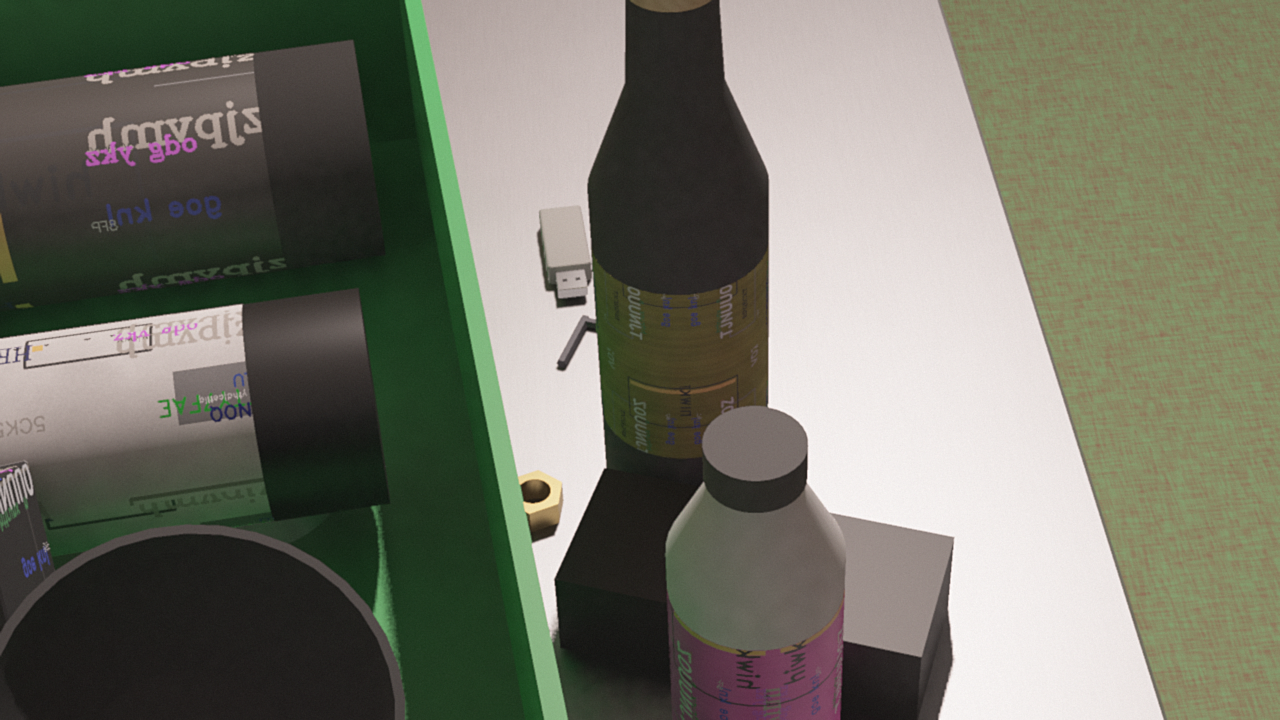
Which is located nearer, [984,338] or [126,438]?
[126,438]

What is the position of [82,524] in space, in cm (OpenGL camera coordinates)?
(-18.5, -5.5, -72.1)

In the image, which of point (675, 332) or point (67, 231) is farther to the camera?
point (67, 231)

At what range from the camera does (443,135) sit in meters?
0.768

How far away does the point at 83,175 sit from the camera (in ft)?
2.724

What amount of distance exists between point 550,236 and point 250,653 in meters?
0.276

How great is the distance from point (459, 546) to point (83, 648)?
0.531 ft

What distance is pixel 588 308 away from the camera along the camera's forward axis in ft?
2.885

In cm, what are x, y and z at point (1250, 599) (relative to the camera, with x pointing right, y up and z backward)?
(45.3, -17.8, -161.6)

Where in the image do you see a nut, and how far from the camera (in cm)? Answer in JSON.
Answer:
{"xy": [544, 491], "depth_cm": 79.8}

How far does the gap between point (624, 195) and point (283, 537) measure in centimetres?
19.2

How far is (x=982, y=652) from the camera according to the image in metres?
0.740

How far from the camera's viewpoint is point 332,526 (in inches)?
31.15

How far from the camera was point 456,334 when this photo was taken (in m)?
0.831

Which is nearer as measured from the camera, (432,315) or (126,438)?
(126,438)

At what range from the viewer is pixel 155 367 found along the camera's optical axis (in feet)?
2.356

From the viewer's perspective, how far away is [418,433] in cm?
82.5

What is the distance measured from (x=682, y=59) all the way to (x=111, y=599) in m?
0.239
